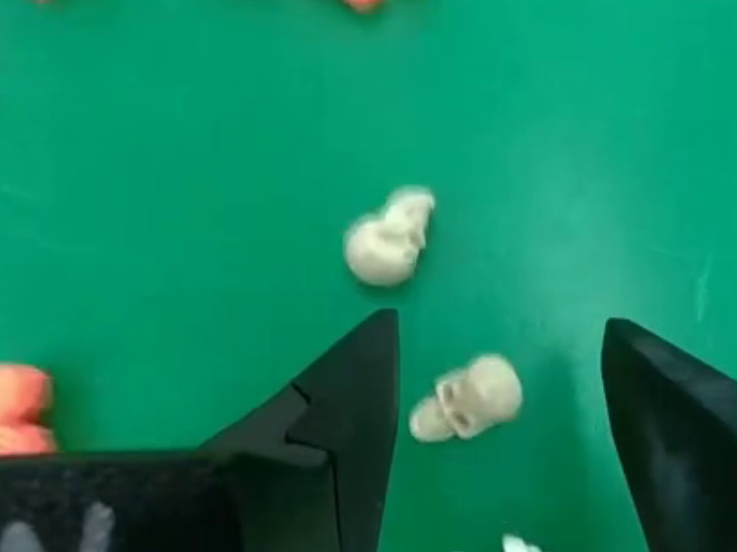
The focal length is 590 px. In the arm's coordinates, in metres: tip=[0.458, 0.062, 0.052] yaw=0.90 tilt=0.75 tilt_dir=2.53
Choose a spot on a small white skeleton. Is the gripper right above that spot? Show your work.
Small white skeleton: at (384, 240)
Going straight down, the gripper lands at: (497, 368)
Gap right in the picture ≈ -0.025 m
Gap up in the picture ≈ 0.029 m
Picture right, in the arm's axes = (cos(yaw), sin(yaw)) = (cos(0.90), sin(0.90)) = (0.622, 0.783)
Picture up, in the arm's axes = (-sin(yaw), cos(yaw)) = (-0.783, 0.622)
Move = gap right × picture right + gap up × picture up = -0.025 × (0.622, 0.783) + 0.029 × (-0.783, 0.622) = (-0.038, -0.002) m
Target = tip + move = (0.458, 0.062) + (-0.038, -0.002) = (0.420, 0.060) m
Distance to move = √((-0.038)² + (-0.002)²) = 0.038 m
Lined up (within 0.02 m)? 0.038 ≥ 0.02, so no
